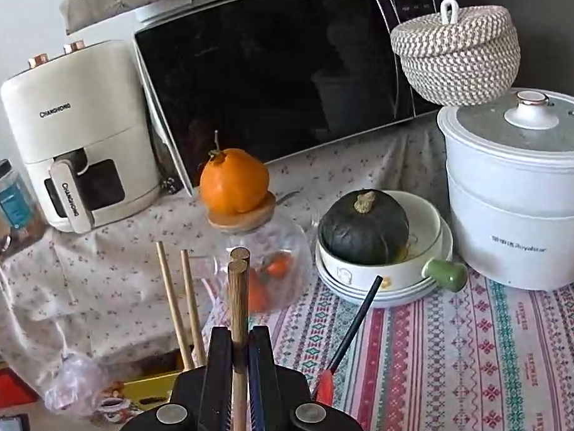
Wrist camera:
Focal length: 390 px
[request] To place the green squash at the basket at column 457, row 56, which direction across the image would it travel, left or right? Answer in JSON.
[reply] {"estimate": "right"}
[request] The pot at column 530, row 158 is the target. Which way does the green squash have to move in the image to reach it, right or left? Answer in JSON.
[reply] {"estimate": "right"}
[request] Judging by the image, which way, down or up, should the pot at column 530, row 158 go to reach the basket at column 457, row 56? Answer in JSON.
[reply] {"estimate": "up"}
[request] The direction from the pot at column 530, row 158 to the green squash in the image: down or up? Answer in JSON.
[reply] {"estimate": "down"}
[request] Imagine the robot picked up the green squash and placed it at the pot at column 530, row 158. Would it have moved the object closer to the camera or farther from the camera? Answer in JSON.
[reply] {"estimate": "closer"}
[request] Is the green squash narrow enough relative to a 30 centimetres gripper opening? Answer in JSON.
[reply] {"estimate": true}
